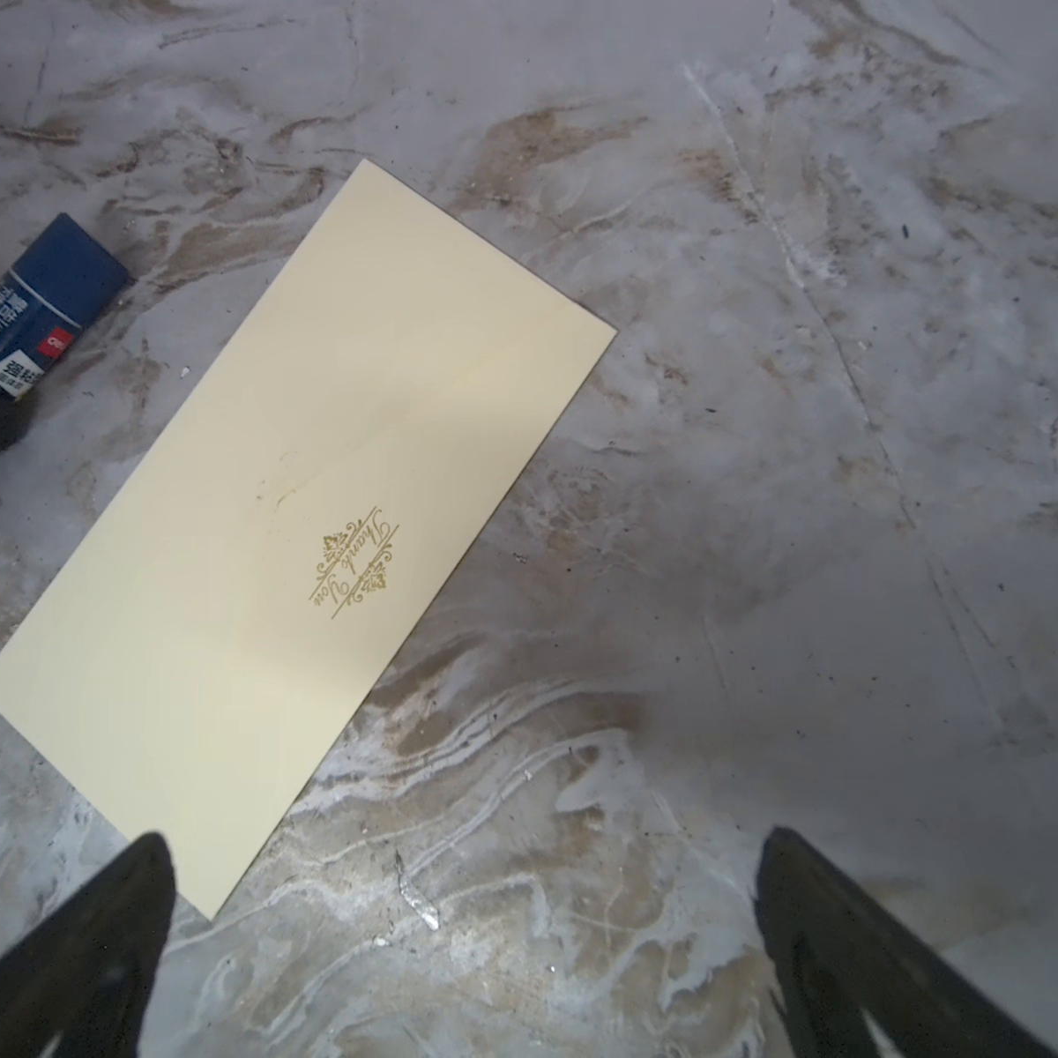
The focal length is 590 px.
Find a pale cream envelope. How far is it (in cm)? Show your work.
Position in the image: (189, 666)
Endpoints: (93, 804), (482, 240)
Span in the image = sqrt((482 - 93)^2 + (804 - 240)^2) = 685 px
Physical span: about 22.0 cm
Distance = focal length * physical span / span in the image = 590 * 22.0 / 685 = 18.9 cm
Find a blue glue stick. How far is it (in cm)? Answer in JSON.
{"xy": [65, 277], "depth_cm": 20.2}
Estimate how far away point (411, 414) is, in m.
0.202
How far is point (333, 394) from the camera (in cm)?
20.5
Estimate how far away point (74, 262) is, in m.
0.203
